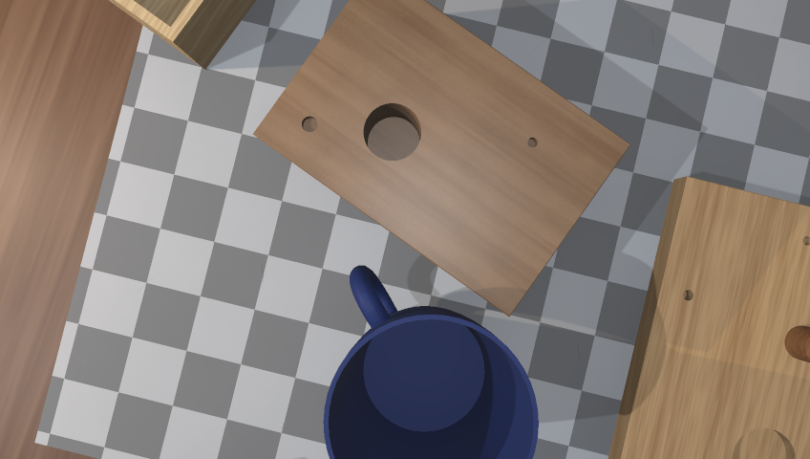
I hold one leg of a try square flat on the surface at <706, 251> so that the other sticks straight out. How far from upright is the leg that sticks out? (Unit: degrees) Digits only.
0

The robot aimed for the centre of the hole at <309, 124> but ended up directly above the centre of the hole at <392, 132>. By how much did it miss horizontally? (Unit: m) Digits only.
0.04

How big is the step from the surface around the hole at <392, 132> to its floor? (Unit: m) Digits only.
0.03

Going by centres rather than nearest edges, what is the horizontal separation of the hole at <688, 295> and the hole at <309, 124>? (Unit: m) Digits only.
0.22

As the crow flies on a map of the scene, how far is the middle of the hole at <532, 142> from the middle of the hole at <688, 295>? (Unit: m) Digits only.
0.13

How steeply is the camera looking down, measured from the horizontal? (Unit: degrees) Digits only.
88

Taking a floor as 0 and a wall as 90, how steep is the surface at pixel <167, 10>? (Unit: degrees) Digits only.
0

